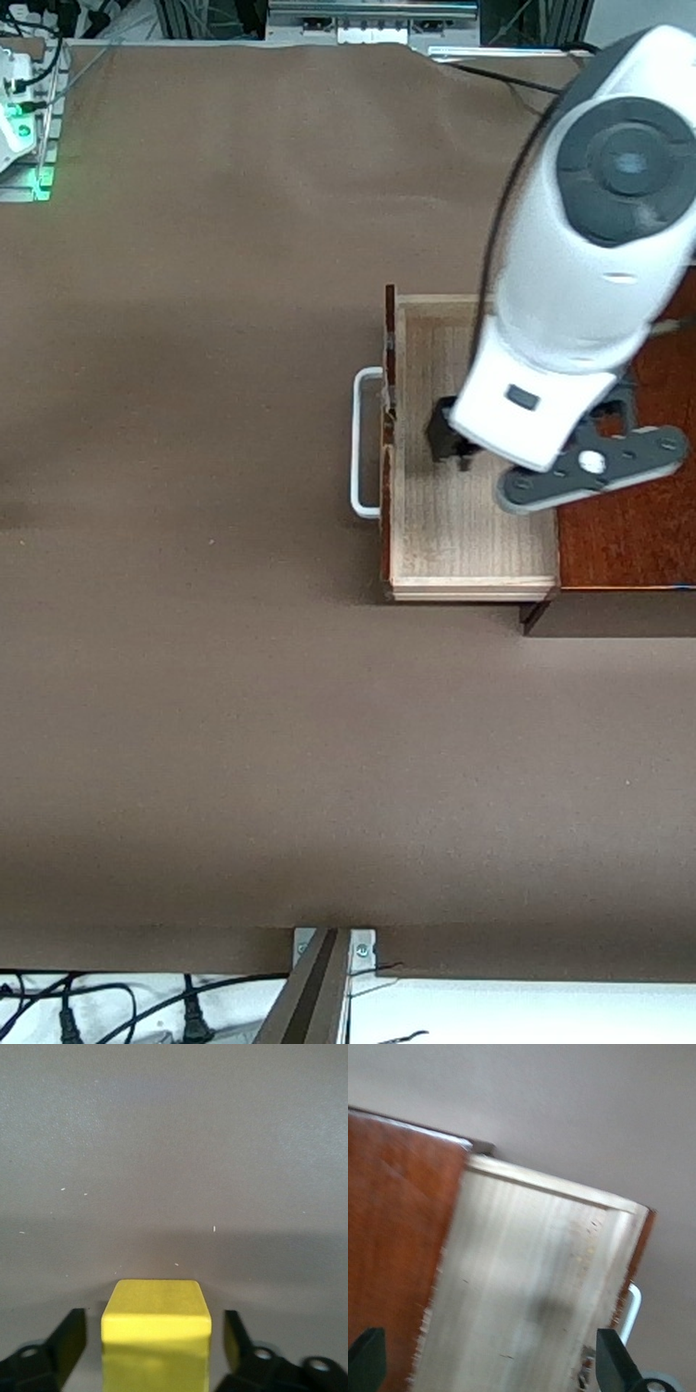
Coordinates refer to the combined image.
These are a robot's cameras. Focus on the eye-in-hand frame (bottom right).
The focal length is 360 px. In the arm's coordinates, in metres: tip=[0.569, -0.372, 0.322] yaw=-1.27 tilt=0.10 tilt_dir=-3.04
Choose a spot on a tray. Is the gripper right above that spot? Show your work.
Tray: at (530, 1295)
Spot straight below the gripper: (508, 1228)
Error right in the picture ≈ 0.023 m
Error up in the picture ≈ -0.075 m
Picture right, in the arm's axes = (cos(yaw), sin(yaw)) = (cos(-1.27), sin(-1.27)) = (0.296, -0.955)
Picture up, in the arm's axes = (-sin(yaw), cos(yaw)) = (0.955, 0.296)
Move = error right × picture right + error up × picture up = 0.023 × (0.296, -0.955) + (-0.075) × (0.955, 0.296) = (-0.065, -0.044) m
Target = tip + move = (0.569, -0.372) + (-0.065, -0.044) = (0.504, -0.416) m
Distance to move = √((-0.065)² + (-0.044)²) = 0.078 m
Lined up (within 0.02 m)? 0.078 ≥ 0.02, so no
